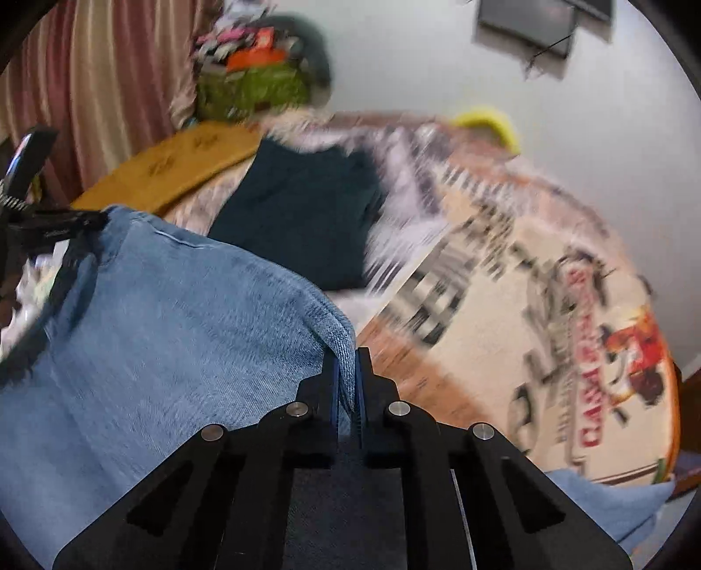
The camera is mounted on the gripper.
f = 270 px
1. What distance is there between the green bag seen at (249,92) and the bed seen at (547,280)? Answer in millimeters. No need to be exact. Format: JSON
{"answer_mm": 1370}
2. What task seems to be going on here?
A piece of clothing or fabric is being picked up and handled, perhaps to fold it.
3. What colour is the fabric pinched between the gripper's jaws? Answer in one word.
Blue
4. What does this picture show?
A black gripper holds a piece of blue denim-like fabric in a room, with a patterned cover, a dark folded cloth and a striped curtain behind it.
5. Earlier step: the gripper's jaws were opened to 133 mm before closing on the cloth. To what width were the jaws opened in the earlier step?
The jaws were opened to 133 mm.
